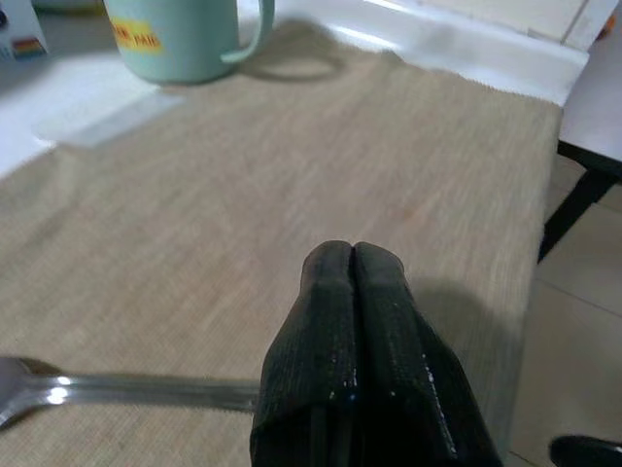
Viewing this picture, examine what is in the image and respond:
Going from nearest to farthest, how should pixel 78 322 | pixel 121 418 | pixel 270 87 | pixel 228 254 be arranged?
1. pixel 121 418
2. pixel 78 322
3. pixel 228 254
4. pixel 270 87

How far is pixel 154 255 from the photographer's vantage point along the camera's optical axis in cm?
16.1

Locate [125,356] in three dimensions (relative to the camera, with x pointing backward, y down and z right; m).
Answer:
(-0.131, 0.042, -0.063)

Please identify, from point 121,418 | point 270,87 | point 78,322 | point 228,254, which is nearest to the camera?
point 121,418

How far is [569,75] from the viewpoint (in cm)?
28.8

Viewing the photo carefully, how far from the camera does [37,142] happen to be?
0.675ft

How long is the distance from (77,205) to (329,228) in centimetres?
11.5

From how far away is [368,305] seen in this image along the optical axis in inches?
2.78

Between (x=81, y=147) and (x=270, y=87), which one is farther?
(x=270, y=87)

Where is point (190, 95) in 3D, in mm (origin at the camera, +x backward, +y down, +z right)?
(-251, -87, -79)

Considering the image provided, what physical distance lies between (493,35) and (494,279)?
0.727 feet

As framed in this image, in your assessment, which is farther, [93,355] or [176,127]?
[176,127]

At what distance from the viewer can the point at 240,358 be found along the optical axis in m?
0.134

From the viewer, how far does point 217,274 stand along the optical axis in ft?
0.517

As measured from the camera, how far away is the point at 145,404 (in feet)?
0.394

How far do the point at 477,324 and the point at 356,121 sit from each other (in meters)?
0.148

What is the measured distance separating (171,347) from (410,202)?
0.130 meters

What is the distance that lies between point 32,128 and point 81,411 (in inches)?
6.65

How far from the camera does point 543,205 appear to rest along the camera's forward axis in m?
0.209

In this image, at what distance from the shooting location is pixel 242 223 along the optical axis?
0.178m

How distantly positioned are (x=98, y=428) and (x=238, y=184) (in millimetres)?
119

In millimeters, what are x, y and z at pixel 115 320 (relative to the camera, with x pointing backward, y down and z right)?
(-139, 32, -71)

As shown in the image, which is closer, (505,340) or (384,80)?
(505,340)
